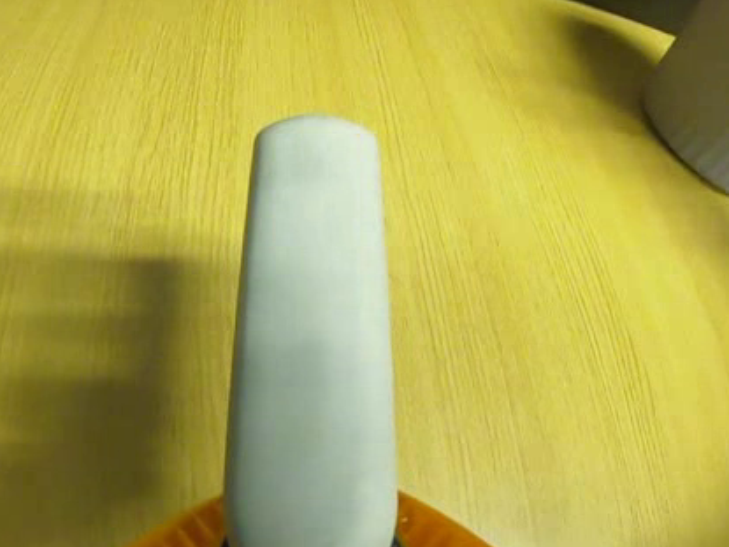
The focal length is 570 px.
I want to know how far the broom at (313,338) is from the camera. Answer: About 12.3 centimeters.
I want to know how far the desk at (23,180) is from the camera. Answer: About 28.8 centimeters.
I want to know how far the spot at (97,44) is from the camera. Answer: About 36.6 centimeters.
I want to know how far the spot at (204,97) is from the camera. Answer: About 36.4 centimeters.
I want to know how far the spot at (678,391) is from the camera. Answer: About 33.6 centimeters.
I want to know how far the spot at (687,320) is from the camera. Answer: About 37.4 centimeters.
